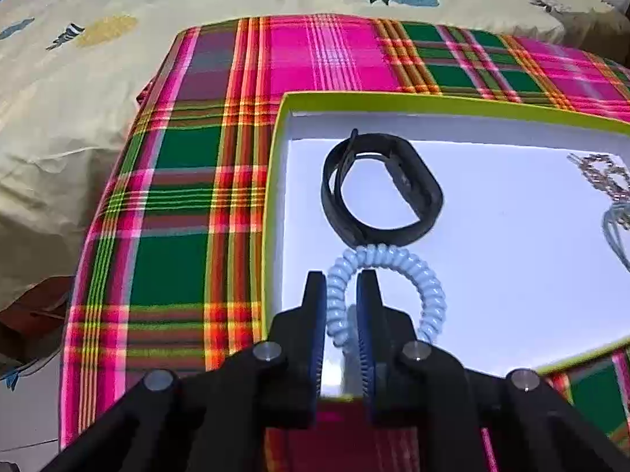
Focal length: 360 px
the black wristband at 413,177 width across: 58 mm.
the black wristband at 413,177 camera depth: 176 mm.
